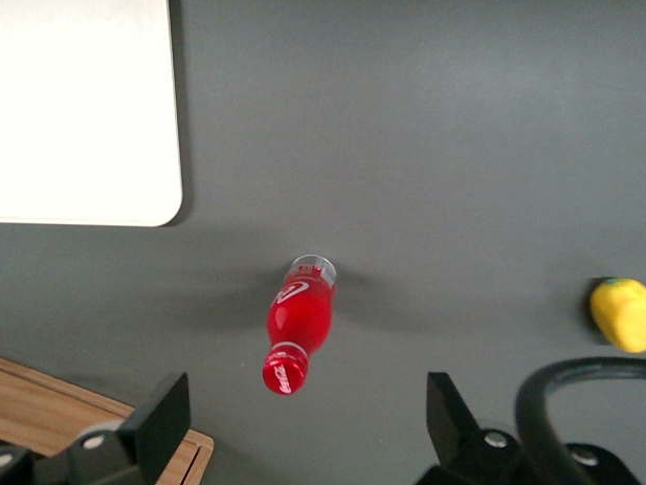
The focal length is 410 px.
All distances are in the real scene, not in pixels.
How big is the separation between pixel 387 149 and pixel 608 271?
0.27m

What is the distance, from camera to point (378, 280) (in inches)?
16.84

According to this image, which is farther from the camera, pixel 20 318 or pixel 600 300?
pixel 20 318

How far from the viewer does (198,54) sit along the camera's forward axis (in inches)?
14.94

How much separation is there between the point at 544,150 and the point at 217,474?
1.716 ft

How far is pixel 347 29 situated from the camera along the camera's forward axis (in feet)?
1.21

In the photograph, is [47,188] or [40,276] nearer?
[47,188]

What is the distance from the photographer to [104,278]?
17.25 inches

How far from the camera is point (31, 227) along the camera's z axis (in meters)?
0.43

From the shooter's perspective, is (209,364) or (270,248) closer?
(270,248)

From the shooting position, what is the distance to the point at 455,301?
1.412 feet

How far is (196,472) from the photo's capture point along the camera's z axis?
0.45 m

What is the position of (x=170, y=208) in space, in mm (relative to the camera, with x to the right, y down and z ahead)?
(-156, -34, 414)

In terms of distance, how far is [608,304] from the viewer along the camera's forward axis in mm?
400

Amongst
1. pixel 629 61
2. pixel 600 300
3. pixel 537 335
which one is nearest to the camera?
pixel 629 61

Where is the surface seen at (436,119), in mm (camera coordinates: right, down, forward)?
(109, -118, 386)

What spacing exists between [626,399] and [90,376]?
0.62 meters

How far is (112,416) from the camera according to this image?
17.76 inches

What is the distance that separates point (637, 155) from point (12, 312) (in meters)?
0.68

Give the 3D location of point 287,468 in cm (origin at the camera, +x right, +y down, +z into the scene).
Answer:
(-4.3, 27.7, 49.1)

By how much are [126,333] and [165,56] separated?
0.975ft

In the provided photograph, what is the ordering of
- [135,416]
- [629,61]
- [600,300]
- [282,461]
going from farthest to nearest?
[282,461], [600,300], [629,61], [135,416]

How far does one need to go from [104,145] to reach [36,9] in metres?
0.13
